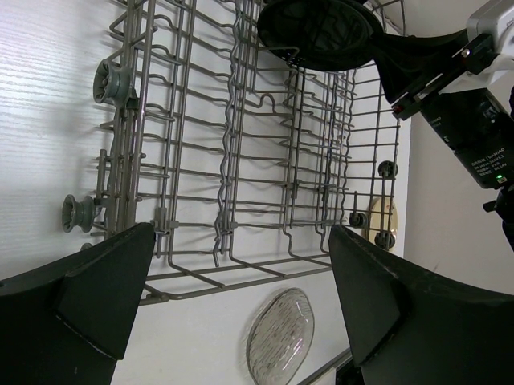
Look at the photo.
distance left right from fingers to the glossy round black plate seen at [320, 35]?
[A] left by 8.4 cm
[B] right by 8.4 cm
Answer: B
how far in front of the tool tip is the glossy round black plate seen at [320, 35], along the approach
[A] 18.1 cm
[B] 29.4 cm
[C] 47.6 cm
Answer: B
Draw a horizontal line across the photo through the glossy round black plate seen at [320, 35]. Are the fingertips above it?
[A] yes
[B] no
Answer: B
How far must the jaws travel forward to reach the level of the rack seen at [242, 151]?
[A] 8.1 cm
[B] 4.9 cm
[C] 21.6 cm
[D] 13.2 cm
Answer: C
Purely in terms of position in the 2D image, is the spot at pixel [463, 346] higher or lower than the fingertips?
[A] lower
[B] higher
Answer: A
